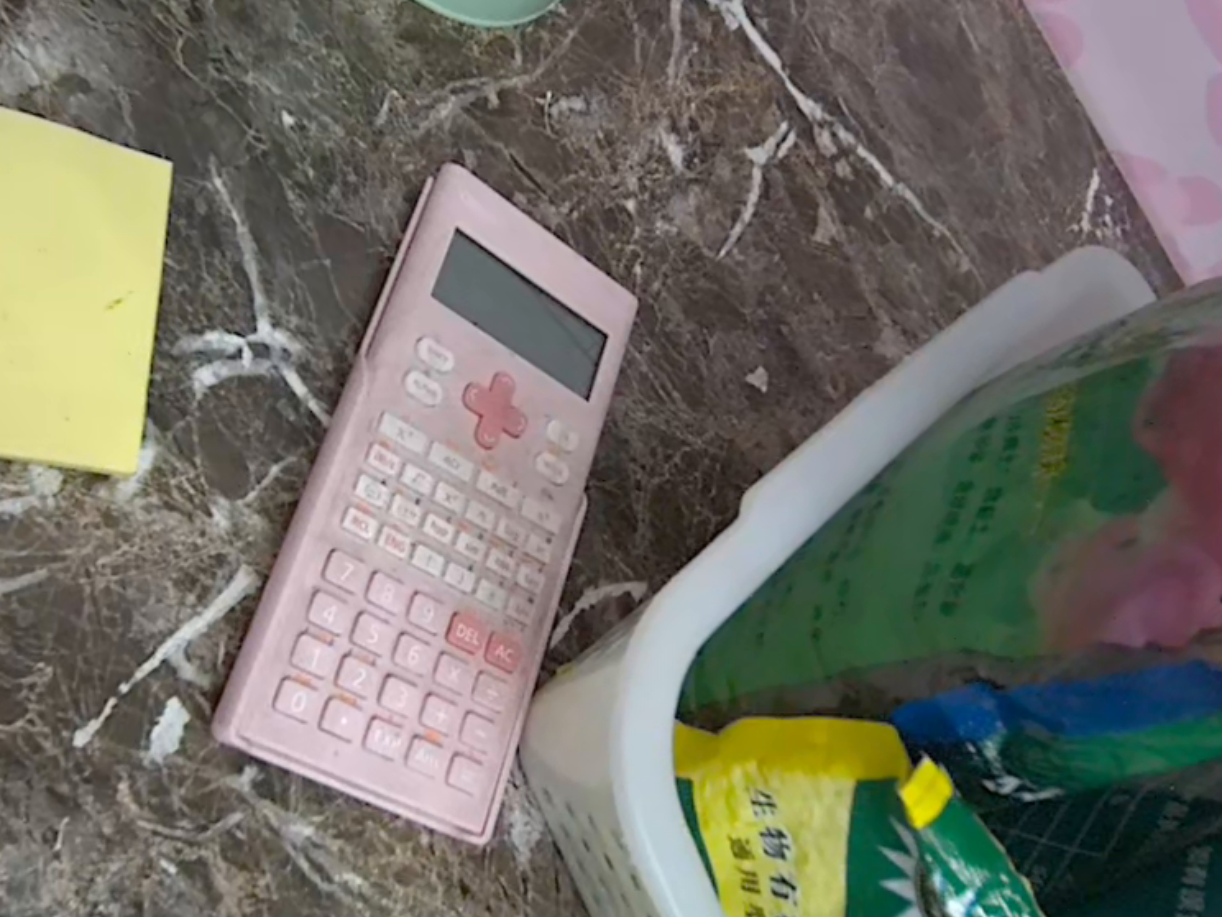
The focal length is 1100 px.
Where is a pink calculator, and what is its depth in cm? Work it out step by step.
Pixel: (424, 503)
Edges: (346, 791), (561, 242)
Span in pixels = √((561 - 346)² + (791 - 242)²) = 590 px
True span ≈ 16.0 cm
Distance from the camera = focal length × true span / span in pixels = 1100 × 16.0 / 590 = 29.8 cm
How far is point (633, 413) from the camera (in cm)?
36.3
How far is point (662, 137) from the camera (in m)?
0.39
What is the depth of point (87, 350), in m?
0.26
